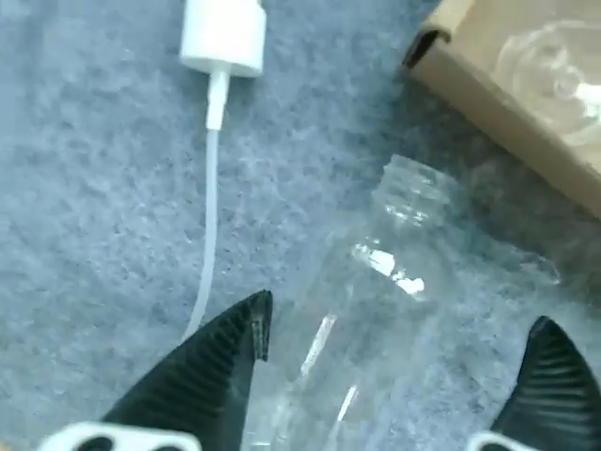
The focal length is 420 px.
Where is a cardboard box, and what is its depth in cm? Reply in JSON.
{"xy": [454, 54], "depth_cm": 8.7}
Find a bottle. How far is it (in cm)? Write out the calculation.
Position in the image: (345, 347)
Endpoints: (305, 287), (427, 363)
Span in pixels = √((427 − 305)² + (363 − 287)²) = 144 px
Real span ≈ 4.7 cm
Depth = focal length × real span ÷ span in pixels = 420 × 4.7 ÷ 144 = 13.7 cm
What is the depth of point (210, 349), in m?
0.099
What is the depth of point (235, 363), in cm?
9.7
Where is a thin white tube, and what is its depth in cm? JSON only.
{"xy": [203, 295], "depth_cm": 14.1}
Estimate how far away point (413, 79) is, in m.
0.125
